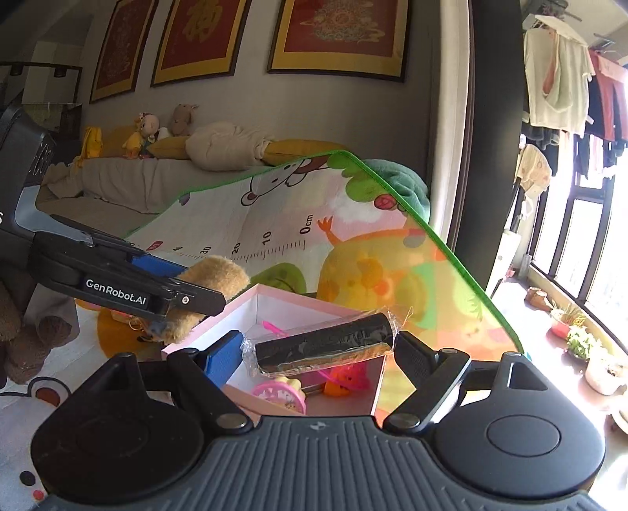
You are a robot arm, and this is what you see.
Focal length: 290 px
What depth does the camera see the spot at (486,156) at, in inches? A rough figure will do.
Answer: 34 inches
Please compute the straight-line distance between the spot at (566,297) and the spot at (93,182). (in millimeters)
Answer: 3824 millimeters
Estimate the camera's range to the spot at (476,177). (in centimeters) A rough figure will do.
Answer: 89 centimeters
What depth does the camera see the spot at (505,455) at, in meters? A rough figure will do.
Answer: 0.04 meters
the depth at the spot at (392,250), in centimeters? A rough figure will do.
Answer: 47 centimeters
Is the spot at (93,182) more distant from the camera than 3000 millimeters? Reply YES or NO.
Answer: NO
